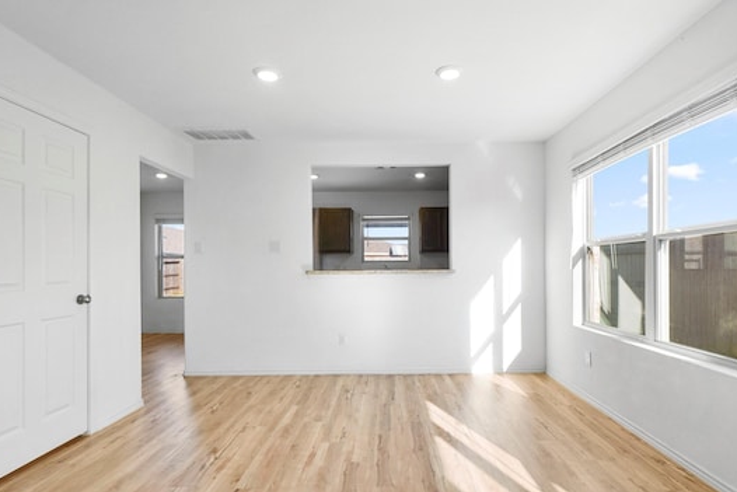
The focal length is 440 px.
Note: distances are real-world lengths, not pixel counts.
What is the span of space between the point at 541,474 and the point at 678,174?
1925mm

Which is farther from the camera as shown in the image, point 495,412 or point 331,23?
point 495,412

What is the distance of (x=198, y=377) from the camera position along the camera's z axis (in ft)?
15.2

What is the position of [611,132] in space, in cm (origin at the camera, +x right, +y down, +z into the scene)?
(181, -84, 323)

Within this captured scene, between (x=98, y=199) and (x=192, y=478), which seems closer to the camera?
(x=192, y=478)

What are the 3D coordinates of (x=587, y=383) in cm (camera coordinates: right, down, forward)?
(182, 114, 357)

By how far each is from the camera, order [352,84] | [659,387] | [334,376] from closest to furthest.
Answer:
[659,387] → [352,84] → [334,376]

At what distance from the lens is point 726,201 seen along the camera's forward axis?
7.27 ft

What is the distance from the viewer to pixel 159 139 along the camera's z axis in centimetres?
411

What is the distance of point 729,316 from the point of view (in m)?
2.21

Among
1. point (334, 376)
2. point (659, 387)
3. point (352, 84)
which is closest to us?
point (659, 387)

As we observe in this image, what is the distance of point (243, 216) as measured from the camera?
4770 millimetres

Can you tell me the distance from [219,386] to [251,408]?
2.84 ft

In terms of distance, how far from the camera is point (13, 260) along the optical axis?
8.27 ft

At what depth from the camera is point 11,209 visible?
98.9 inches

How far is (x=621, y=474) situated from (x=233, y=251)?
3.90 m

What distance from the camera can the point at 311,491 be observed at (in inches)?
87.2

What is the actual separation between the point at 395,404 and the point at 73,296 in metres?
2.45

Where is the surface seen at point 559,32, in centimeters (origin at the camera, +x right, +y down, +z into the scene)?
(108, -119, 246)

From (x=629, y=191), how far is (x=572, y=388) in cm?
182

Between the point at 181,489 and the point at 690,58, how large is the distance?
356 centimetres

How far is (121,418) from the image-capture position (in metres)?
3.41

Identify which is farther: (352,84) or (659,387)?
(352,84)
